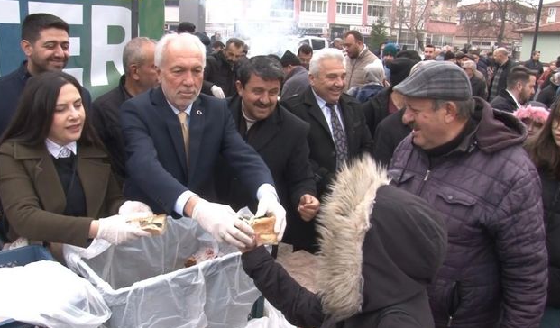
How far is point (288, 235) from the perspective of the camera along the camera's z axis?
334 cm

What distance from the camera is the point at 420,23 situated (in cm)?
5319

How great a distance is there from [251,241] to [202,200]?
0.29 metres

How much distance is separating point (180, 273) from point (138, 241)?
0.41 metres

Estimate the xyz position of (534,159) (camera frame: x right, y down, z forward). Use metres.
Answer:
(1.29, -0.02, 2.44)

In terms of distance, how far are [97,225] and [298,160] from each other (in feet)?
4.65

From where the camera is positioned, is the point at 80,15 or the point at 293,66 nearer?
the point at 80,15

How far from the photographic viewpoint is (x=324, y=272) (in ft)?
4.63

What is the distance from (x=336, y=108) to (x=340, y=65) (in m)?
0.33

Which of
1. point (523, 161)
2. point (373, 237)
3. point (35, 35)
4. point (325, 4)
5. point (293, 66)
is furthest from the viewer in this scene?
point (325, 4)

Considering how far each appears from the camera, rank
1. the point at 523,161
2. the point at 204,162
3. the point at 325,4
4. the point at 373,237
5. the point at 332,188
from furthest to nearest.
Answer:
the point at 325,4, the point at 204,162, the point at 523,161, the point at 332,188, the point at 373,237

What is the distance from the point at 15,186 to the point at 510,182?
6.22ft

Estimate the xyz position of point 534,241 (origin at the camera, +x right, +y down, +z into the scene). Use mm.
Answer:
(959, 291, 1806)

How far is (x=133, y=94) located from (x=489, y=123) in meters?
2.21

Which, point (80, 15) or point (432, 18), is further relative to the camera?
point (432, 18)

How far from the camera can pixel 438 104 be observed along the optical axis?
1.86 meters

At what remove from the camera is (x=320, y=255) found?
1441mm

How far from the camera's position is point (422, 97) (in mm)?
1859

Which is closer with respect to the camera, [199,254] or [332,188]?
[332,188]

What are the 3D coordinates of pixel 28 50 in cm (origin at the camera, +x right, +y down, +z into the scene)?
(-156, -71, 294)

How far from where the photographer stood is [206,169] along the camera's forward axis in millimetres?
2248

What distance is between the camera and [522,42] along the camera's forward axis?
2880 centimetres

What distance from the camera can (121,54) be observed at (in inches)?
162
